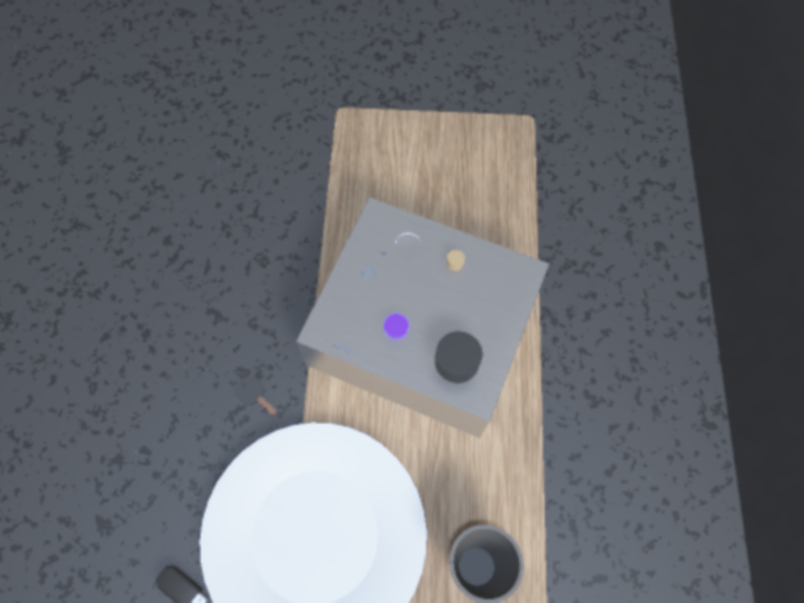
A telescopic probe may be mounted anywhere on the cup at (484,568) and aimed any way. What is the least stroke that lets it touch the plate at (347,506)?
0.027 meters

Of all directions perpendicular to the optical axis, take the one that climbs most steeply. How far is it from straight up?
67 degrees

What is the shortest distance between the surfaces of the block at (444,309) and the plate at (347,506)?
0.045 meters

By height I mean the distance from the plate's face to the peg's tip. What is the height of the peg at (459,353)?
0.025 meters

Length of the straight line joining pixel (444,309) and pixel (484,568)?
0.249 meters

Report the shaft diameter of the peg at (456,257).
0.017 meters

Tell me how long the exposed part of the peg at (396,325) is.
0.006 meters

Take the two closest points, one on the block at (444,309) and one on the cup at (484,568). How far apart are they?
0.091 meters

